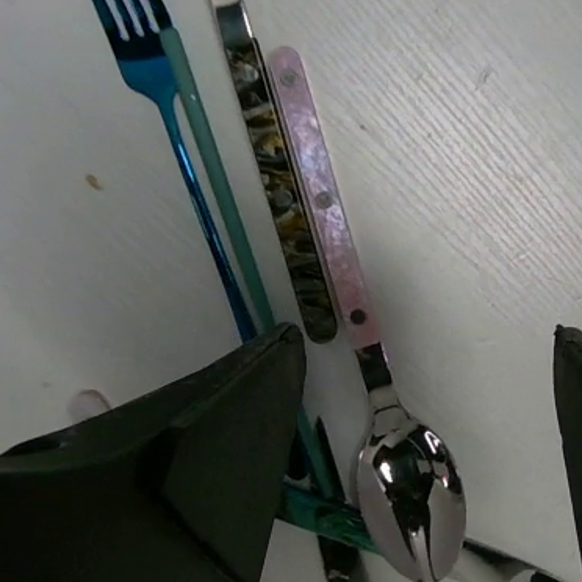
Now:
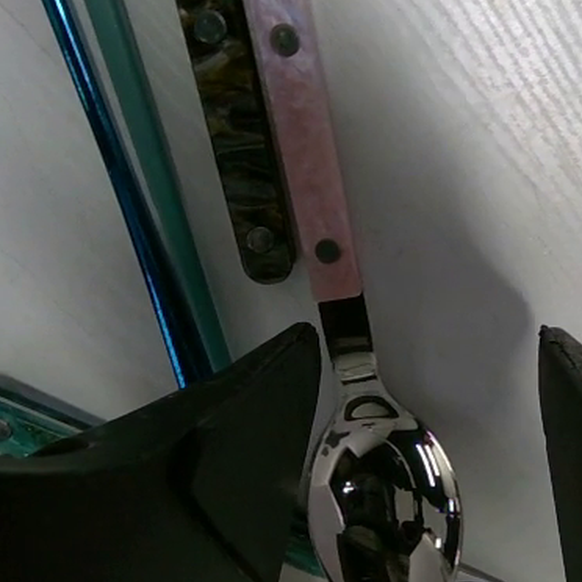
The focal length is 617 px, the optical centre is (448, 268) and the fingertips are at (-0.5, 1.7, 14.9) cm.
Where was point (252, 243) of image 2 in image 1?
[311, 318]
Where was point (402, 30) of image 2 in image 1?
[387, 186]
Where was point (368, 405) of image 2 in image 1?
[395, 420]
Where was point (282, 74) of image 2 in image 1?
[324, 218]
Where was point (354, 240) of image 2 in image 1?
[373, 308]
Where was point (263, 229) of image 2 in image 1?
[317, 308]
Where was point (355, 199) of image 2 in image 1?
[371, 285]
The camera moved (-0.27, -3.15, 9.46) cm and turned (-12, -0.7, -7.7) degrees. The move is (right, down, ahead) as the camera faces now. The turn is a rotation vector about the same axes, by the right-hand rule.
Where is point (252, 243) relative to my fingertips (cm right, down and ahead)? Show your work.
Same point in image 1: (311, 318)
Lens distortion: small
Corrected for the turn = (311, 318) rotated by (12, 0.7, 7.7) degrees = (321, 170)
Shift in y = 170 - 243 = -73 px
Pixels from centre = 170 - 268 = -98 px
Depth = (focal length · move down - pixels from centre · move ahead) / shift = (617 · (-3.15) - (-98) · 9.46) / (-73) = (-1943.55 - (-927.08)) / (-73) = -1016.47 / (-73) = 13.9 cm
Right of the camera = (x - centre x) · depth / focal length = (252 - 448) · 13.9 / 617 = -4.4 cm
Down from the camera = (y - centre y) · depth / focal length = (243 - 268) · 13.9 / 617 = -0.6 cm
From the fingertips = (right, down, depth) - fingertips = (-4.4, -0.6, 13.9) - (-0.5, 1.7, 14.9) = (-3.9, -2.3, -1.0) cm
Between the fingers? no
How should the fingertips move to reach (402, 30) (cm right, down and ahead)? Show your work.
Same point in image 1: (387, 186)
Lens distortion: small, but there's too little parallax to triangulate reliably
Estimated depth ≈ 13.5 cm
Right of the camera = (x - centre x) · depth / focal length = (402 - 448) · 13.5 / 617 = -1.0 cm
Down from the camera = (y - centre y) · depth / focal length = (30 - 268) · 13.5 / 617 = -5.2 cm
From the fingertips = (right, down, depth) - fingertips = (-1.0, -5.2, 13.5) - (-0.5, 1.7, 14.9) = (-0.5, -6.9, -1.4) cm
Between the fingers? no
